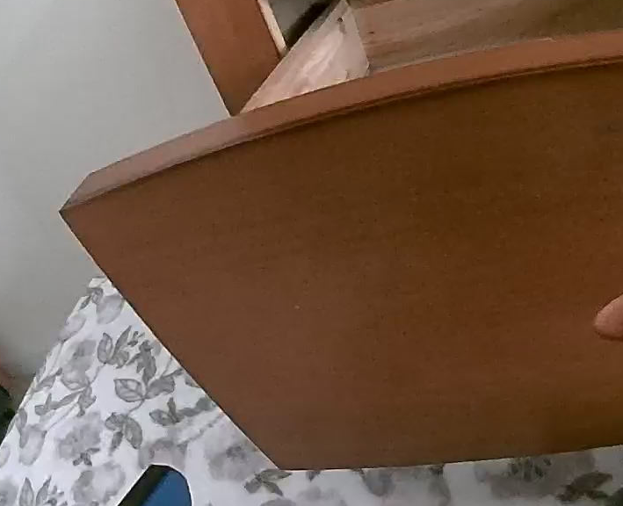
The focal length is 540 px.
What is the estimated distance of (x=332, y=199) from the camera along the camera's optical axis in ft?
0.41

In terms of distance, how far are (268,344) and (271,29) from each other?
0.686 feet

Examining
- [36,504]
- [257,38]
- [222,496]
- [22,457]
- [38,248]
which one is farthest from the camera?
[38,248]

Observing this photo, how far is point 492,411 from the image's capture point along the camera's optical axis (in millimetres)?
165

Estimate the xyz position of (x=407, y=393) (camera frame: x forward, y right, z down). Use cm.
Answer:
(16.7, 3.0, 4.5)

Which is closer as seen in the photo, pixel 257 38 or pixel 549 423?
pixel 549 423

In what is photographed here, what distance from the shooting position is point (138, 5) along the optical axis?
71.4cm

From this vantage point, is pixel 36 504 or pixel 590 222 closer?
pixel 590 222

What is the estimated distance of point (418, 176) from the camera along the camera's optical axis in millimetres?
115

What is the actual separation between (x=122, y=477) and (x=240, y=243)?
1.249 feet

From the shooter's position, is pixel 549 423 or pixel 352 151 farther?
pixel 549 423

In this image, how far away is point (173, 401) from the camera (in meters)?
0.47

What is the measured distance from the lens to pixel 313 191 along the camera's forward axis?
12.4cm

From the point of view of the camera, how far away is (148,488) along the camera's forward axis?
0.325ft

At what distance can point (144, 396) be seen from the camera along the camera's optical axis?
49.9cm

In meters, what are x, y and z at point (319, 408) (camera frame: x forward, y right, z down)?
(0.184, 0.002, 0.054)

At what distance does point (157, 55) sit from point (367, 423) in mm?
733

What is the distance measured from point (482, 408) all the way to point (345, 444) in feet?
0.19

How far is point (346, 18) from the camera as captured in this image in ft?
1.23

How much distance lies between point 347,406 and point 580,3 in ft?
1.10

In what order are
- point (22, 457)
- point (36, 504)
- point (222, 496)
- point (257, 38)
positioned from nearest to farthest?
point (257, 38) < point (222, 496) < point (36, 504) < point (22, 457)

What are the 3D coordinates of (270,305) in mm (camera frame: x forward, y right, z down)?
(153, -12, 15)
